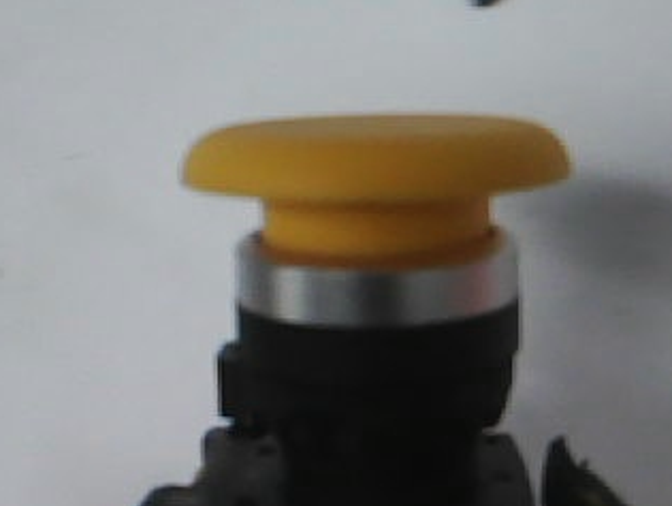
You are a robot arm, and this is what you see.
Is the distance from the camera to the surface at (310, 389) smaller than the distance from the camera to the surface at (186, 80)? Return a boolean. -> True
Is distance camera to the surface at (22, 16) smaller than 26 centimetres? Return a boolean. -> True
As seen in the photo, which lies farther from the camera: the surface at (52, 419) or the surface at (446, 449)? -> The surface at (52, 419).
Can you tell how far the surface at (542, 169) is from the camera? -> 10.1 centimetres.
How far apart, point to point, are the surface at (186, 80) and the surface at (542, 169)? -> 11.3 centimetres.
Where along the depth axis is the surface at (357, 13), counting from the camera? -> 19.1 centimetres.
